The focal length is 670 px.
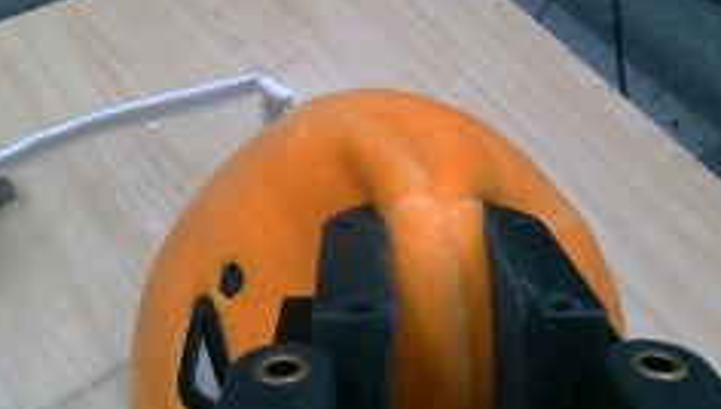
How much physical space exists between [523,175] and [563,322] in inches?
2.21

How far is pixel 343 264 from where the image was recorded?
0.08 metres

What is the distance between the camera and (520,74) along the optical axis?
0.58m

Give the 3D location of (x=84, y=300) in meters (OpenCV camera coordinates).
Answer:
(-0.175, 0.061, 0.423)

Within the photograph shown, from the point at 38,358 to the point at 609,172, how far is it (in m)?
0.43

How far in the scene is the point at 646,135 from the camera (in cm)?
55.5

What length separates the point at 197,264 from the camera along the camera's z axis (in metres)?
0.15

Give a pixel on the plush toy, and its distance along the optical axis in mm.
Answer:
(413, 245), 90 mm

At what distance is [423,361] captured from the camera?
8.7 cm

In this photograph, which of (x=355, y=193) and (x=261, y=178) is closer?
(x=355, y=193)

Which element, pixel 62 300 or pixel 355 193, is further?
pixel 62 300

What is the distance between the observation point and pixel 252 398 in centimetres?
6.3

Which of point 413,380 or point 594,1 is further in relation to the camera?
point 594,1

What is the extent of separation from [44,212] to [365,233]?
0.42 m

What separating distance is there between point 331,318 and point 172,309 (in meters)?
0.09

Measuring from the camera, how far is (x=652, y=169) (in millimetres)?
534

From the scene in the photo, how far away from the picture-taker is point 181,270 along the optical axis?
15.3cm

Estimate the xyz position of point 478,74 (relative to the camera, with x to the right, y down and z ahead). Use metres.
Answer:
(0.101, -0.111, 0.571)
